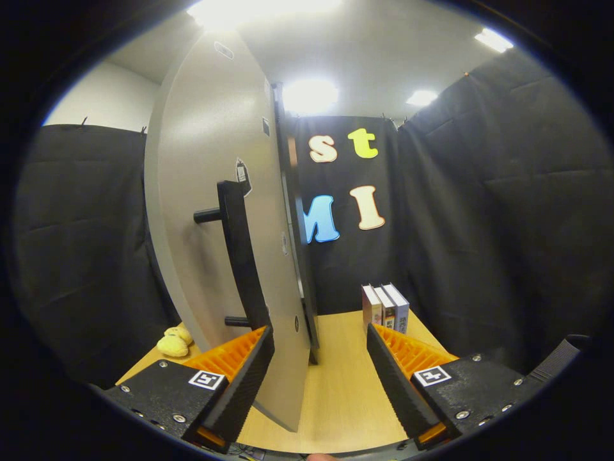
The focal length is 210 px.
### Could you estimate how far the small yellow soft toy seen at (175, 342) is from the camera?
About 56.3 cm.

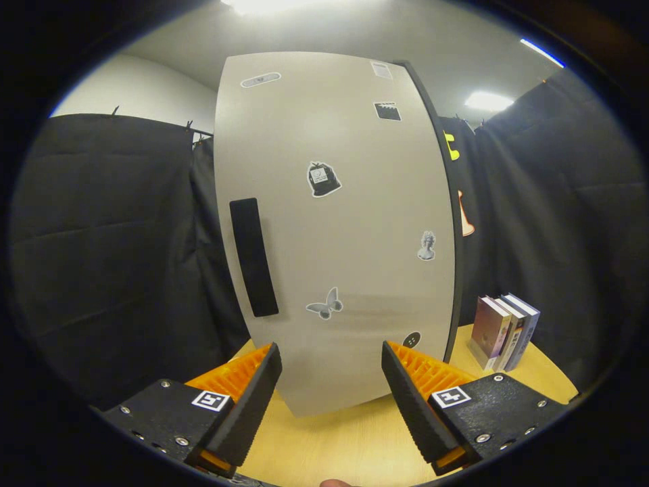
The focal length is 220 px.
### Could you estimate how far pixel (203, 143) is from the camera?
About 112.3 cm.

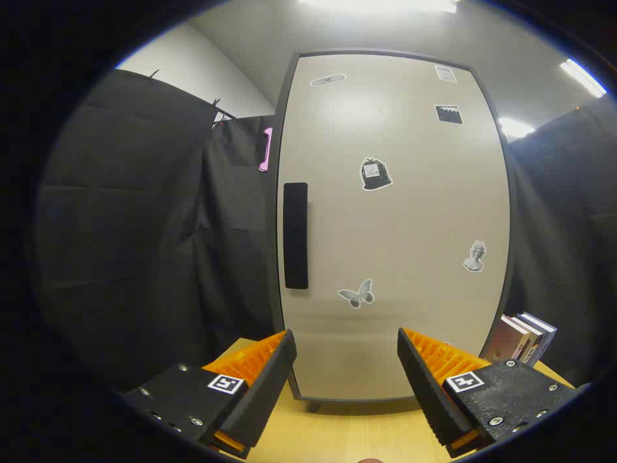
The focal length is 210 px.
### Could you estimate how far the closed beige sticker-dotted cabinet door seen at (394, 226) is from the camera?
About 27.6 cm.

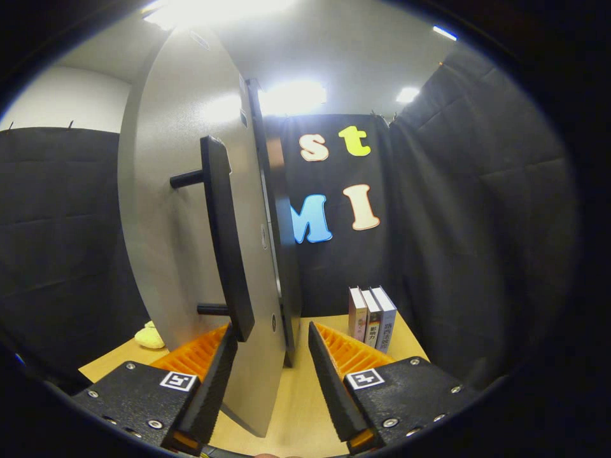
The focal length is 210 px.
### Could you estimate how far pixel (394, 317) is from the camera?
About 42.4 cm.

